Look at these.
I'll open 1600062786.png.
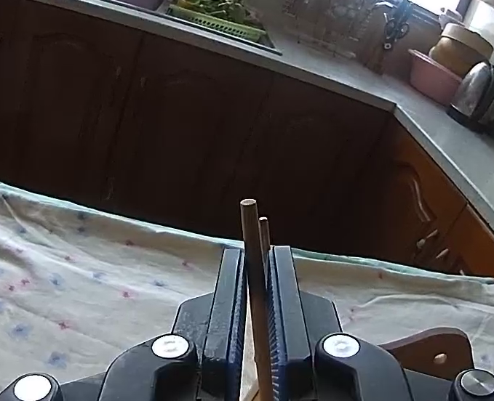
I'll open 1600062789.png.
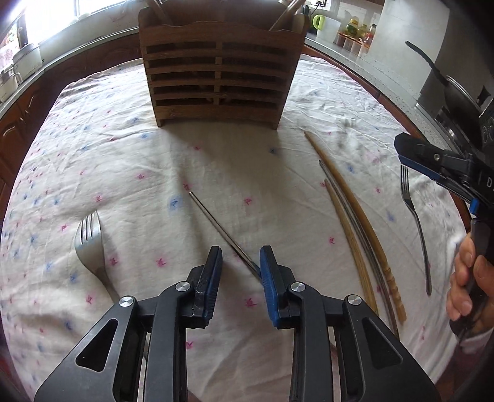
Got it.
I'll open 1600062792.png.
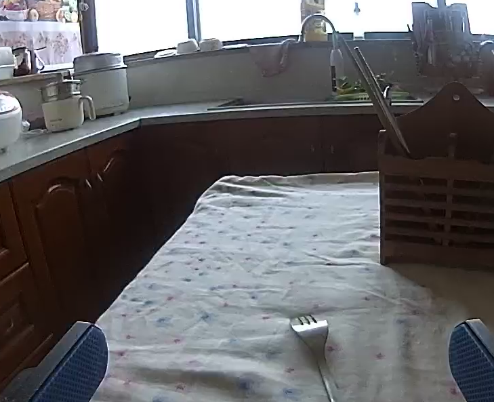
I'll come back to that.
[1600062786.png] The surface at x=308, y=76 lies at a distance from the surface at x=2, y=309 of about 98.6 cm.
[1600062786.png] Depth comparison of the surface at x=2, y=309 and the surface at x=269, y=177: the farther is the surface at x=269, y=177.
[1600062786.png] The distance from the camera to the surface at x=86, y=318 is 33.9 cm.
